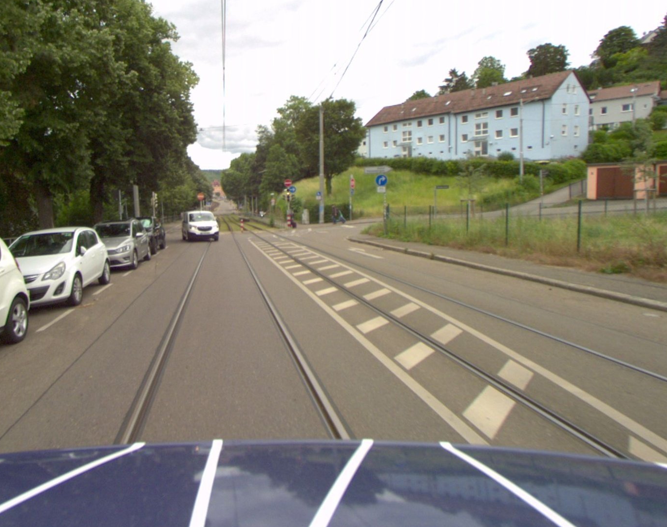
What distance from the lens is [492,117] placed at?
67738 millimetres

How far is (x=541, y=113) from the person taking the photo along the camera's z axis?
2502 inches

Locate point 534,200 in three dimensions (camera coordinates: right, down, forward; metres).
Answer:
(17.38, -5.98, 46.03)

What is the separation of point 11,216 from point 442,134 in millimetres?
66095

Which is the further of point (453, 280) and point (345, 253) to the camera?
point (345, 253)

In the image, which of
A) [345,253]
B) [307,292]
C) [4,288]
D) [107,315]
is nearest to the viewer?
[4,288]

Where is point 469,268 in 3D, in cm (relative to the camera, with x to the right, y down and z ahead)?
(346, 7, 1350)

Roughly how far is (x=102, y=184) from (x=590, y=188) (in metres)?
39.3

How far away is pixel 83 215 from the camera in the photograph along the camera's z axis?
1093 inches

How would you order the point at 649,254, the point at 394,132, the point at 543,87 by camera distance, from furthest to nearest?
1. the point at 394,132
2. the point at 543,87
3. the point at 649,254

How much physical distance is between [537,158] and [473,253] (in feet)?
170

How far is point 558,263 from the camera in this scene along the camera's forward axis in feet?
41.1

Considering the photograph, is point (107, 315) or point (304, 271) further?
point (304, 271)

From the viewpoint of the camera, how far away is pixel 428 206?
4323cm

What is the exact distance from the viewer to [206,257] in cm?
1654

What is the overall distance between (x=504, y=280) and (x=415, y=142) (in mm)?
69496

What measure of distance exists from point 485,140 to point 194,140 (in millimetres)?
56830

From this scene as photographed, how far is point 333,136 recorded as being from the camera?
5437 centimetres

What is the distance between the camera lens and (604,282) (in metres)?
10.9

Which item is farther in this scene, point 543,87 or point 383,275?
point 543,87

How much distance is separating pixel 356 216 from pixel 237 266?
29731 millimetres

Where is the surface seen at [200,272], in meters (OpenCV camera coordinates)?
(-3.78, 0.30, 12.21)

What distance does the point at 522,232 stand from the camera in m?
16.3
